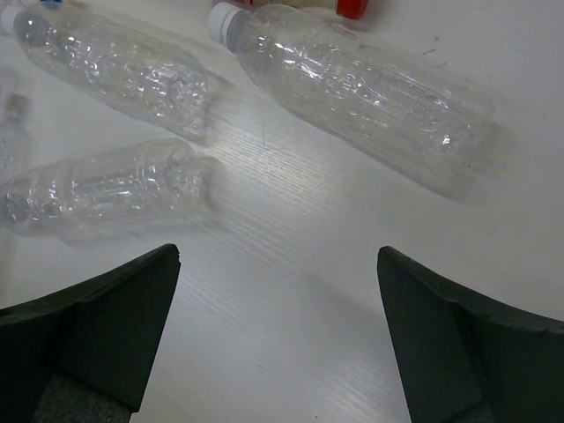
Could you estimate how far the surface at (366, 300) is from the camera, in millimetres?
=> Looks like 261 millimetres.
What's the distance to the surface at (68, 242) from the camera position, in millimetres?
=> Roughly 336 millimetres from the viewpoint.
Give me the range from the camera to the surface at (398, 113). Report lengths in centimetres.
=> I'd say 22.3 centimetres.
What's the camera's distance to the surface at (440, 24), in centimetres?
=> The surface at (440, 24) sits about 25.9 centimetres away.
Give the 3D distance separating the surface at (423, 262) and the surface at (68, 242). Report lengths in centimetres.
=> Roughly 32.6 centimetres.
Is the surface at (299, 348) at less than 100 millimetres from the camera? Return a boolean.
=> false
